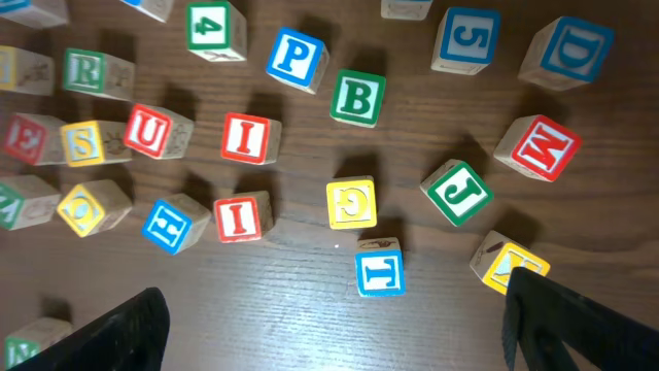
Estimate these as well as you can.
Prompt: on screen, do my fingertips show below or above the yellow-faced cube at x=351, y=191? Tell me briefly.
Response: In the photo, the fingertips are below the yellow-faced cube at x=351, y=191.

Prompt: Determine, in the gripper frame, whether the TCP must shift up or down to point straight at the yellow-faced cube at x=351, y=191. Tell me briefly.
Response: Move down.

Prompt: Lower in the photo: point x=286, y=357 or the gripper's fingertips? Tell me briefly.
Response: Point x=286, y=357 is lower in the photo.

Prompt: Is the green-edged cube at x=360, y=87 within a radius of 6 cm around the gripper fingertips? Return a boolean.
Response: false

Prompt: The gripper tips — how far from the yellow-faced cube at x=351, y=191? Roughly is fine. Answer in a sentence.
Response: The yellow-faced cube at x=351, y=191 sits 12 cm from the gripper's fingertips.

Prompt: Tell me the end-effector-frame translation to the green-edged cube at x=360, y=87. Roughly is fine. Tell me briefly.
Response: Shift 2 cm right, 4 cm up and 14 cm forward.

